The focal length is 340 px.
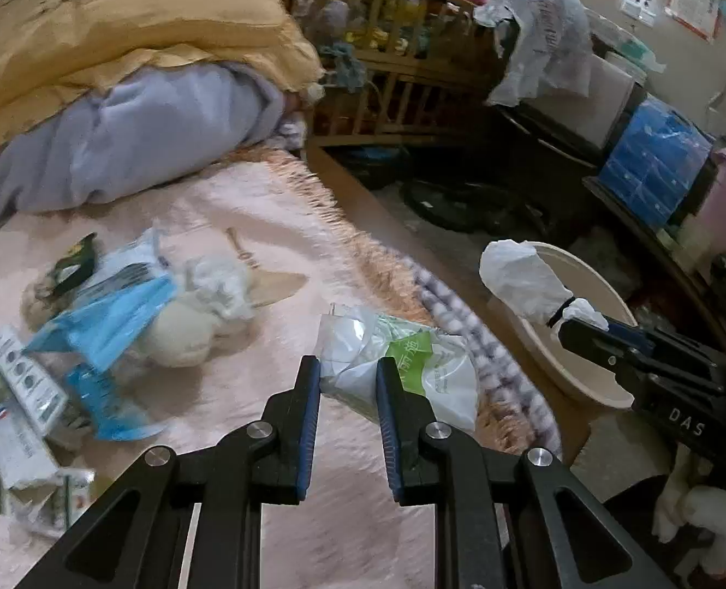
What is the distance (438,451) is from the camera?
0.237 ft

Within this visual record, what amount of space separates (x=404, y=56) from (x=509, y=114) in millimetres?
418

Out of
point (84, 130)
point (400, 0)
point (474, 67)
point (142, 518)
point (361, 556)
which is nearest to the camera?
point (142, 518)

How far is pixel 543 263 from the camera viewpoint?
17.6cm

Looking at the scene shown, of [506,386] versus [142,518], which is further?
[506,386]

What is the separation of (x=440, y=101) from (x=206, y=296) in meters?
1.243

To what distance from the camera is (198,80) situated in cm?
27.8

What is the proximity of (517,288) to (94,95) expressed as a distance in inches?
17.62

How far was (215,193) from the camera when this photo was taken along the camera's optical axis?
31.9 cm

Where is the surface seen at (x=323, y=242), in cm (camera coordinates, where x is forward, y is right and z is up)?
(31.7, -3.7, 5.0)

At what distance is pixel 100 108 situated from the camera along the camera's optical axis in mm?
222

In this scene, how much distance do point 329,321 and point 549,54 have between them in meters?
1.109

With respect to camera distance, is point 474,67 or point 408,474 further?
point 474,67

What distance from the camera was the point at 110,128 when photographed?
0.730ft

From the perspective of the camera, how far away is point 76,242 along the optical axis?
0.893 feet

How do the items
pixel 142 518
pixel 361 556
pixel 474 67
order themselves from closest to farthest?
pixel 142 518 < pixel 361 556 < pixel 474 67

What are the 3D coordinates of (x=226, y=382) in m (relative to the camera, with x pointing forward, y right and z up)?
(0.222, -0.098, -0.064)

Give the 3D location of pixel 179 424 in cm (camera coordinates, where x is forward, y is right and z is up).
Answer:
(19.6, -12.6, -9.1)

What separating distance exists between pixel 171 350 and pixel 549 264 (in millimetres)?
492

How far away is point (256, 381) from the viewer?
226mm

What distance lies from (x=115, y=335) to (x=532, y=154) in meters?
1.526

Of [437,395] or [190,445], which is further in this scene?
[190,445]

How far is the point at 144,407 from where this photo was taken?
7.78 inches
